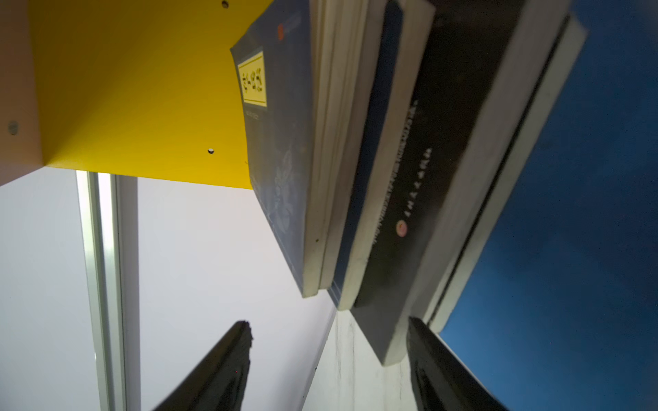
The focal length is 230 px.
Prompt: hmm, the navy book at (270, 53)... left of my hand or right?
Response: left

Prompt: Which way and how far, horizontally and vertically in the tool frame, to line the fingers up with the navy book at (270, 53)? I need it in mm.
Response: 28 mm left / 98 mm up

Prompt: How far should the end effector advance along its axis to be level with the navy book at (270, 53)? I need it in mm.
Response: 87 mm

